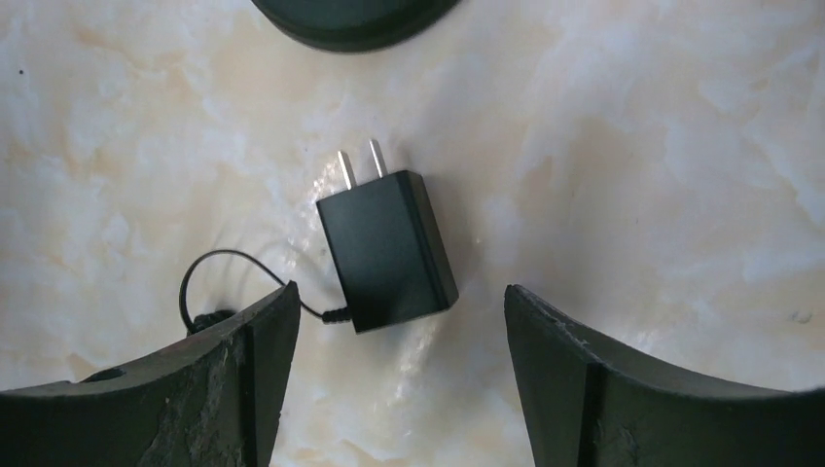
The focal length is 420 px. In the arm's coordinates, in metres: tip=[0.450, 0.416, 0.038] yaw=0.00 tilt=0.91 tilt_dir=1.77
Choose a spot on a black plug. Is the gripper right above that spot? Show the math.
Black plug: at (387, 252)
Spot straight below the gripper: (401, 294)
Error right in the image ~ -0.002 m
Error up in the image ~ 0.015 m
Image right, in the arm's axes = (cos(yaw), sin(yaw)) = (cos(0.00), sin(0.00)) = (1.000, 0.000)
Image up, in the arm's axes = (-sin(yaw), cos(yaw)) = (0.000, 1.000)
Move = error right * image right + error up * image up = -0.002 * (1.000, 0.000) + 0.015 * (0.000, 1.000) = (-0.002, 0.015) m
Target = tip + move = (0.450, 0.416) + (-0.002, 0.015) = (0.448, 0.431) m
Length of the move = sqrt((-0.002)**2 + 0.015**2) = 0.015 m
Lined up (within 0.02 m)? 0.015 < 0.02, so yes
